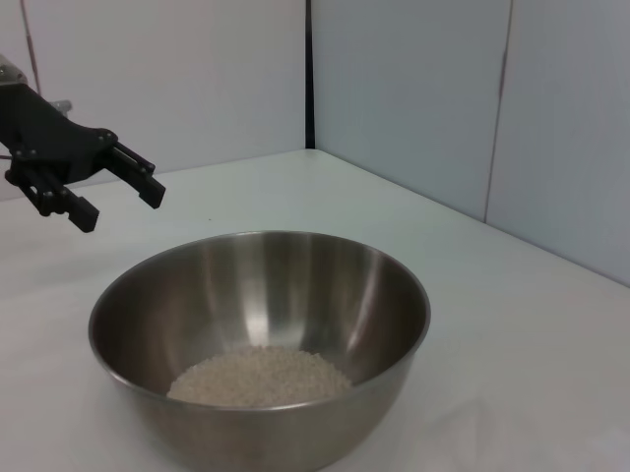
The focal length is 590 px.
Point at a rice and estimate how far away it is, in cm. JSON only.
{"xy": [250, 378], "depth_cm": 46.4}
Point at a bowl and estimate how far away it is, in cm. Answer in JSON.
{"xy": [322, 294], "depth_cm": 49.3}
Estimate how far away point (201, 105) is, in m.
0.894
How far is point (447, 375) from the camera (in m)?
0.470
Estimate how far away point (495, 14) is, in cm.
64.6
